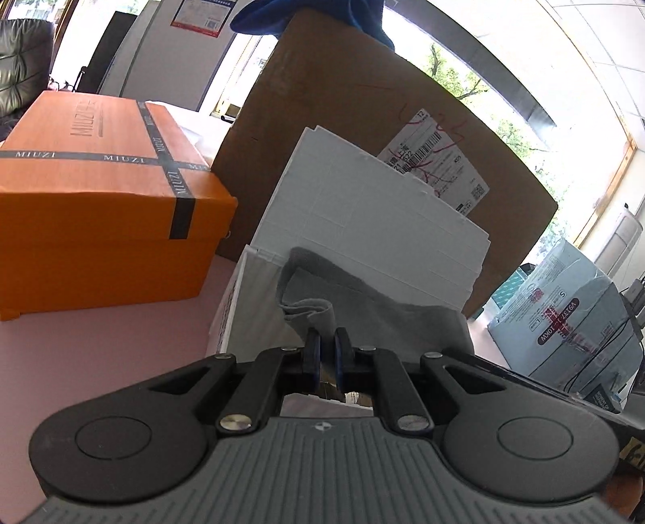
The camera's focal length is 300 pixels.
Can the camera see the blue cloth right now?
Yes

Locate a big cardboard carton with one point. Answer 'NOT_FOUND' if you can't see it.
column 322, row 101

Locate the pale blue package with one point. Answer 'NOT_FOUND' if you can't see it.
column 564, row 306

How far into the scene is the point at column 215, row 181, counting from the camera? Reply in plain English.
That's 237 millimetres.

